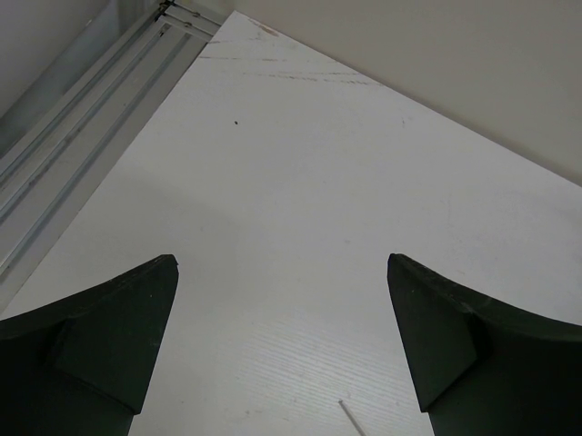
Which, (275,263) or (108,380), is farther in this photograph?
(275,263)

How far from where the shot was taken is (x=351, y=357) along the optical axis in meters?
0.329

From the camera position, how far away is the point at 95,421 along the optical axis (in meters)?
0.090

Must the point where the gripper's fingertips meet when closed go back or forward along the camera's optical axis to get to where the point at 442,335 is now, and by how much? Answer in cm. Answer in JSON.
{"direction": "back", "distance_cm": 5.3}

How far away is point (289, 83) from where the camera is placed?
0.481m

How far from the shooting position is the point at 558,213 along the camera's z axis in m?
0.547

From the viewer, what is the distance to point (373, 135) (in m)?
0.487

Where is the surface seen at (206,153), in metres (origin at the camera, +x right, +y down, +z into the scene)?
(-0.093, -0.075, 0.383)

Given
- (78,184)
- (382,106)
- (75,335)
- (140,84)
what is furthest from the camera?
(382,106)

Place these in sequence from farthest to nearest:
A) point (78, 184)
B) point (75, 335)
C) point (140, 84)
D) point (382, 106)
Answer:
point (382, 106)
point (140, 84)
point (78, 184)
point (75, 335)

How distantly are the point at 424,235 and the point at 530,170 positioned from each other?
0.955 feet

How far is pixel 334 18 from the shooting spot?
0.493m

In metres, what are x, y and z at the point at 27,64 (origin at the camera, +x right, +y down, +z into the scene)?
(-0.298, -0.177, 0.395)

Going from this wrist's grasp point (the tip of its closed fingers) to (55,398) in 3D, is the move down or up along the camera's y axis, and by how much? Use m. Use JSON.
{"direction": "down", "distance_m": 0.021}

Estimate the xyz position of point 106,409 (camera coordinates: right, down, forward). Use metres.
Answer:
(-0.051, 0.050, 0.095)

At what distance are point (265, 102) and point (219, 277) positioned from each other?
24.0cm

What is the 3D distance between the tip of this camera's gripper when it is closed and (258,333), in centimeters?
18.3

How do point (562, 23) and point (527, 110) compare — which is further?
point (527, 110)

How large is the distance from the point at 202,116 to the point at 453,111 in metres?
0.398

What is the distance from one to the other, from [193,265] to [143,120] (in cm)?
18.3

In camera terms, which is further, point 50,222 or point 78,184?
point 78,184

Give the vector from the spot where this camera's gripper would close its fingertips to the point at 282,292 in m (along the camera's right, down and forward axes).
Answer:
(-0.005, 0.050, 0.188)

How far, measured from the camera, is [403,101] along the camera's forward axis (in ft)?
1.799

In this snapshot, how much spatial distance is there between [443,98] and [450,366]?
550 mm

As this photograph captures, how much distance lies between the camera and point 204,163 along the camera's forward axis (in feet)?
1.232

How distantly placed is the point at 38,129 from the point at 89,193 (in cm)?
11.4

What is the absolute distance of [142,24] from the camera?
0.479 meters
